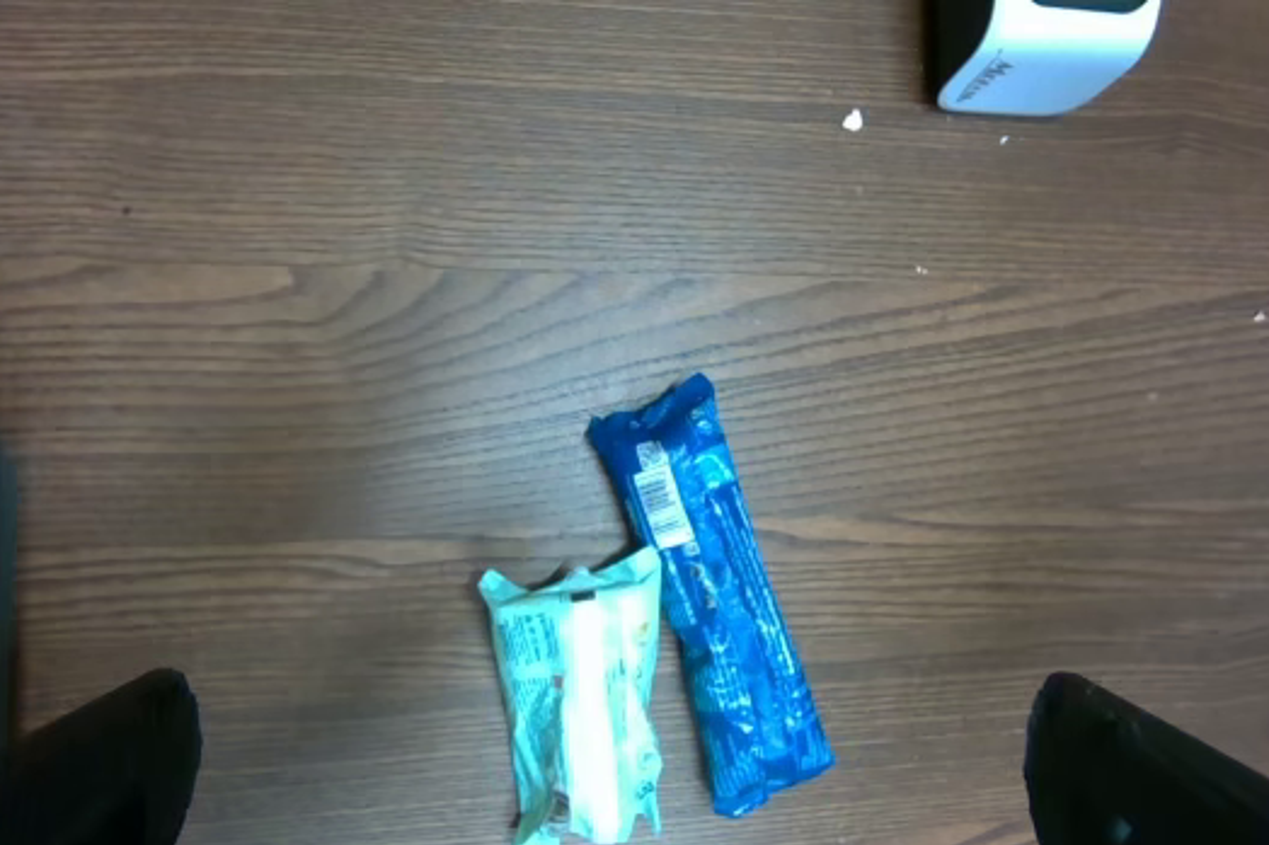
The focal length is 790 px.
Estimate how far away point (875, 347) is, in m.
0.404
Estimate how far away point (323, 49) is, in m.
0.357
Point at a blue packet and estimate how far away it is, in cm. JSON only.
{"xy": [659, 444], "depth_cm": 35.2}
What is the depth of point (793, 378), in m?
0.394
